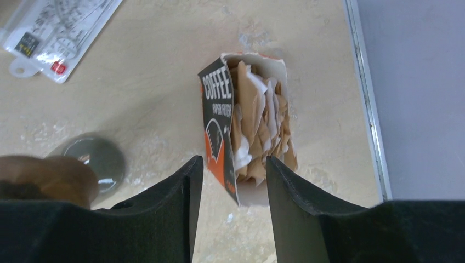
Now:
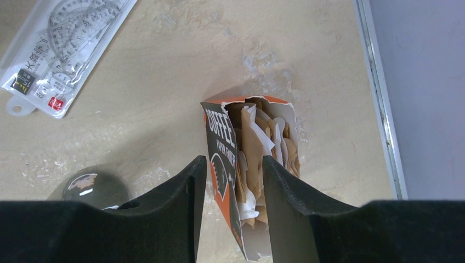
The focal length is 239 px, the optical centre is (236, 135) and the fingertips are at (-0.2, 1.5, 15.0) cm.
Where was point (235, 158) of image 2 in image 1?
[231, 108]
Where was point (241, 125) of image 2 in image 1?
[237, 77]
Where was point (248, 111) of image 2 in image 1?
[244, 64]
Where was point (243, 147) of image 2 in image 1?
[238, 99]
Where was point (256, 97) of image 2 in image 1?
[252, 54]
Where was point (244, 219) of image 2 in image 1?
[238, 169]
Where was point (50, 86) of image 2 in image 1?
[53, 51]
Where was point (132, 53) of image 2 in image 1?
[135, 24]
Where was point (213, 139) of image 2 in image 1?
[209, 106]
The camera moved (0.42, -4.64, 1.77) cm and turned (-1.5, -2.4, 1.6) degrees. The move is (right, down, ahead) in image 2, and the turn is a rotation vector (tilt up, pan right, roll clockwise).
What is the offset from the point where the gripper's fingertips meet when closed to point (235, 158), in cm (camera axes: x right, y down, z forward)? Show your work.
In image 1: (231, 108)
Lens distortion: small
Without the rotation = (231, 108) rotated by (1.5, 2.4, -1.6) degrees = (240, 102)
Shift in y = 102 - 158 = -56 px
Pixels from centre = 102 - 135 = -33 px
Depth = (focal length × move down - pixels from centre × move ahead) / shift = (239 × (-4.64) - (-33) × 1.77) / (-56) = (-1108.96 - (-58.41)) / (-56) = -1050.55 / (-56) = 18.8 cm
Right of the camera = (x - centre x) × depth / focal length = (235 - 236) × 18.8 / 239 = -0.1 cm
Down from the camera = (y - centre y) × depth / focal length = (158 - 135) × 18.8 / 239 = 1.8 cm
Offset = (right, down, depth) - fingertips = (-0.1, 1.8, 18.8) - (-0.2, 1.5, 15.0) = (0.1, 0.3, 3.8) cm
Between the fingers? no
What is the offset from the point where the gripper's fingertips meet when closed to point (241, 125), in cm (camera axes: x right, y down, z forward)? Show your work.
In image 1: (237, 77)
Lens distortion: small
Without the rotation = (237, 77) rotated by (1.5, 2.4, -1.6) degrees = (245, 70)
Shift in y = 70 - 125 = -55 px
Pixels from centre = 70 - 135 = -65 px
Depth = (focal length × move down - pixels from centre × move ahead) / shift = (239 × (-4.64) - (-65) × 1.77) / (-55) = (-1108.96 - (-115.05)) / (-55) = -993.91 / (-55) = 18.1 cm
Right of the camera = (x - centre x) × depth / focal length = (241 - 236) × 18.1 / 239 = 0.4 cm
Down from the camera = (y - centre y) × depth / focal length = (125 - 135) × 18.1 / 239 = -0.8 cm
Offset = (right, down, depth) - fingertips = (0.4, -0.8, 18.1) - (-0.2, 1.5, 15.0) = (0.6, -2.3, 3.1) cm
Between the fingers? no
